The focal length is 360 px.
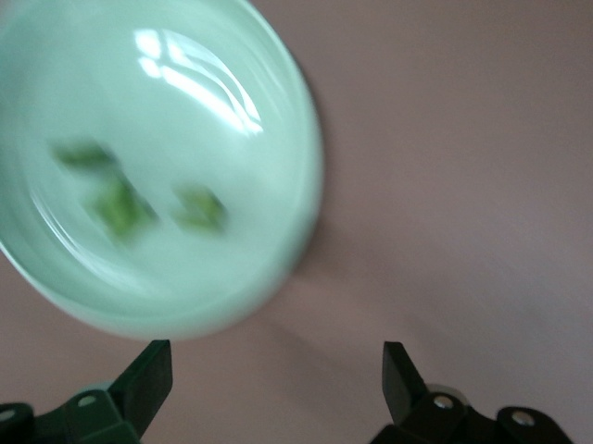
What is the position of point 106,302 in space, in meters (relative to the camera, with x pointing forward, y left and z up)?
(0.216, 0.117, -0.047)

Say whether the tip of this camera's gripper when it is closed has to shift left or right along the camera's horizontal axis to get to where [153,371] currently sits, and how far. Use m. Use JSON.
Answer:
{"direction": "left", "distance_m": 0.044}

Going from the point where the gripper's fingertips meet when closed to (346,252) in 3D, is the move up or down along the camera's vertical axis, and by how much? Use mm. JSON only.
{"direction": "up", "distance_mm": 46}

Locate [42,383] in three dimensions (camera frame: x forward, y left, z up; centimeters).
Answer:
(25.6, 18.5, -11.4)

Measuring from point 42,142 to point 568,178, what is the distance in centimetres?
30.9

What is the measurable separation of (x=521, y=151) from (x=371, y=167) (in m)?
0.084

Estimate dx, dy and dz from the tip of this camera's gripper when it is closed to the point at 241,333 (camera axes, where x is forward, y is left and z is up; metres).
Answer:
(0.071, 0.028, -0.008)

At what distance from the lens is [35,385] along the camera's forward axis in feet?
0.844

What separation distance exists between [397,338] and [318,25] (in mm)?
191

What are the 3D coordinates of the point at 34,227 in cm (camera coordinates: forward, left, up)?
(22.0, 16.4, -0.1)

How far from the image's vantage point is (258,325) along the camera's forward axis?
23.3 centimetres

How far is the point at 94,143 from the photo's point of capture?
0.701 feet

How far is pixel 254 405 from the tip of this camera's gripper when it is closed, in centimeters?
10.2

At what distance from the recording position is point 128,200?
0.217 meters

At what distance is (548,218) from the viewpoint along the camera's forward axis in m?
0.205

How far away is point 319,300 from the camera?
0.741ft

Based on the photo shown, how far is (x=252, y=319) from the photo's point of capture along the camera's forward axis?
232 millimetres

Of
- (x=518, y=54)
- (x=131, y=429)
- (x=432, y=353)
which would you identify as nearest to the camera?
(x=131, y=429)

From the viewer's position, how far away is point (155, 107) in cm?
20.8

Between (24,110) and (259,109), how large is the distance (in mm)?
142

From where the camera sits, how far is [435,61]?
0.643ft

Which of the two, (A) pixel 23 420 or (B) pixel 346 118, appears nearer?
(A) pixel 23 420

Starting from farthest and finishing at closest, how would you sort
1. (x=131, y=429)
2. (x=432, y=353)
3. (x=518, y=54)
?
(x=432, y=353) → (x=518, y=54) → (x=131, y=429)

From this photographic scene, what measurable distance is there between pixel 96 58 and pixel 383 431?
0.763 ft

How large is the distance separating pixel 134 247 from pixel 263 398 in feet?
0.430

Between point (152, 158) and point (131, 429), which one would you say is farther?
point (152, 158)

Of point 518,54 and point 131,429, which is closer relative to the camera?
point 131,429
